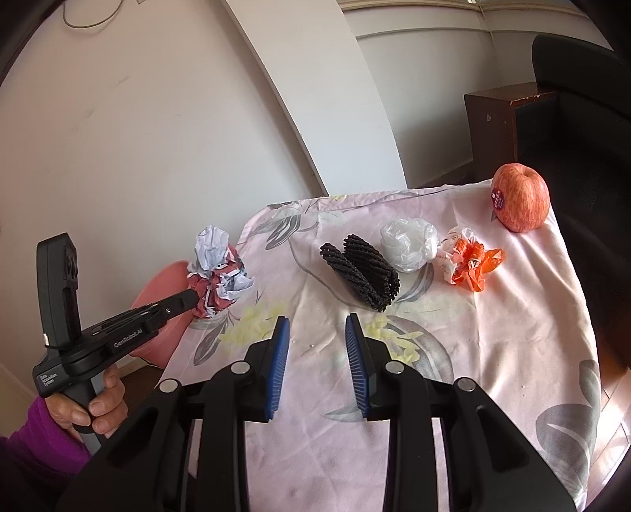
From the lens, the paper wad near (219, 272) is about 8.4 in away.
The Euclidean distance from the cloth-covered table near (493, 335) to the paper wad near (219, 272) measures 10.1 in.
From where the picture was taken, the cloth-covered table near (493, 335) is about 6.4 in away.
Of the surface at (157, 89) and the surface at (214, 234), the lower depth value goes to the surface at (214, 234).
Relative to the camera, the surface at (201, 177) sits at a depth of 26.9 in.
